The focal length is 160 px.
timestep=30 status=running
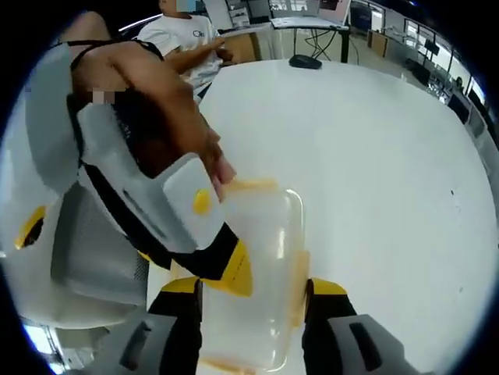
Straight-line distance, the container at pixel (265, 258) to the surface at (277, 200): 3.0 inches.
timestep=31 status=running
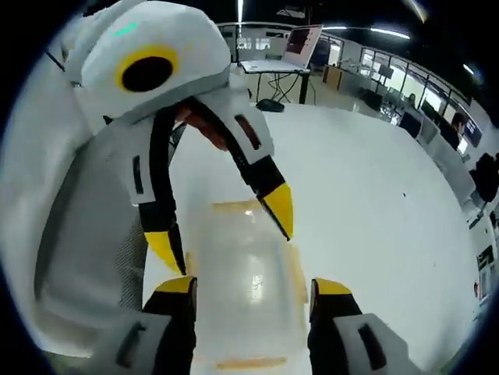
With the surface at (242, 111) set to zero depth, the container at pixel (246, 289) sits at 4.0 inches.
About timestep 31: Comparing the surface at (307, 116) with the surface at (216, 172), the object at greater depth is the surface at (307, 116).
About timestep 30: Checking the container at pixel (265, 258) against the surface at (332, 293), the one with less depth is the surface at (332, 293).
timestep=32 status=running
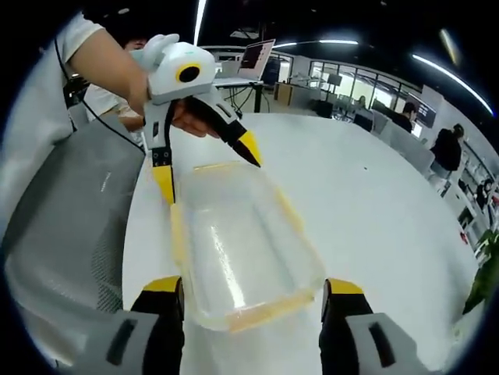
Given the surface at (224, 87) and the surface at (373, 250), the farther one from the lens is the surface at (224, 87).
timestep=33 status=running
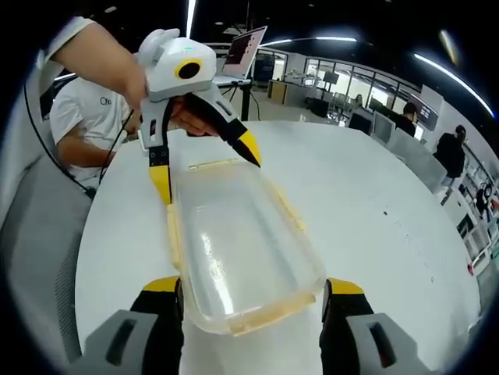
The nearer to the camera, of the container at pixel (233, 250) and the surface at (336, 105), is the container at pixel (233, 250).
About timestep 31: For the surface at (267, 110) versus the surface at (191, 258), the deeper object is the surface at (267, 110).
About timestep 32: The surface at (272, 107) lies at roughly 153.2 inches from the camera.
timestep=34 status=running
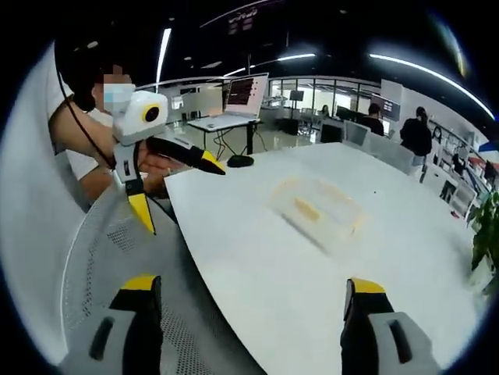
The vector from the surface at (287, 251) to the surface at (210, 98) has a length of 213.0 inches.
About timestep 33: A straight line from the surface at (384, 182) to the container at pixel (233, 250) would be 18.6 inches long.
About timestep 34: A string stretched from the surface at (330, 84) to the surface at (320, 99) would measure 28.3 inches.
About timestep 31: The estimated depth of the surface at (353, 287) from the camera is 7.4 inches.
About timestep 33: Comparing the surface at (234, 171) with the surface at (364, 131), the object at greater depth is the surface at (364, 131).
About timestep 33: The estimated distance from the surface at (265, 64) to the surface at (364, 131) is 147.4 inches.
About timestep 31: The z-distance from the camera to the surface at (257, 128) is 4.0 inches.
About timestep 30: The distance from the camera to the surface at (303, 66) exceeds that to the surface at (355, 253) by 7.1 inches.
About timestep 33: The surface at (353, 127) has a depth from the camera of 119.3 inches.
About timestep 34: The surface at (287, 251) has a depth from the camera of 11.3 inches.
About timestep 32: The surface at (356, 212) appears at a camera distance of 10.5 inches.
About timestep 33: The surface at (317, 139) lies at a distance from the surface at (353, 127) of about 144.5 inches.
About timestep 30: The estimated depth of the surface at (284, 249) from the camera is 7.4 inches.
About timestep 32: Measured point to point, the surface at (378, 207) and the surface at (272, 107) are 172.8 inches apart.
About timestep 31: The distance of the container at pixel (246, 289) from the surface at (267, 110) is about 21.1 inches.
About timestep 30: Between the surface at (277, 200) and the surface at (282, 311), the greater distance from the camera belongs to the surface at (277, 200).
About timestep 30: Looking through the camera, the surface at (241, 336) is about 6.0 inches away.
